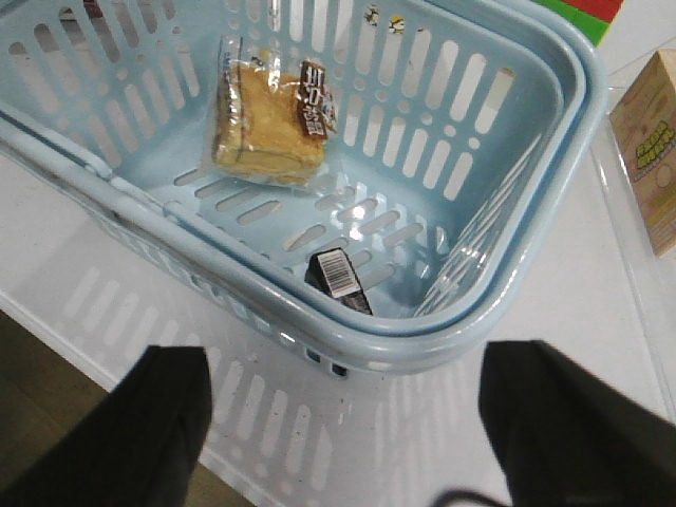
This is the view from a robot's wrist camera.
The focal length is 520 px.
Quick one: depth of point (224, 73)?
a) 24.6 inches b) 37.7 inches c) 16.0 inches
c)
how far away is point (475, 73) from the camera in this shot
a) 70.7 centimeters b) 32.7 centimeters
b)
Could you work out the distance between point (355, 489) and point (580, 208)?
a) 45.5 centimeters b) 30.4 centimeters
b)
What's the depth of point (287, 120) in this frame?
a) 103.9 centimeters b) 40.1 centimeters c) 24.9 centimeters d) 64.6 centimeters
b)
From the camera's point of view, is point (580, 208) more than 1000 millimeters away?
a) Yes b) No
b)
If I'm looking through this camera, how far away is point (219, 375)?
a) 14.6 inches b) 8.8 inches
a)
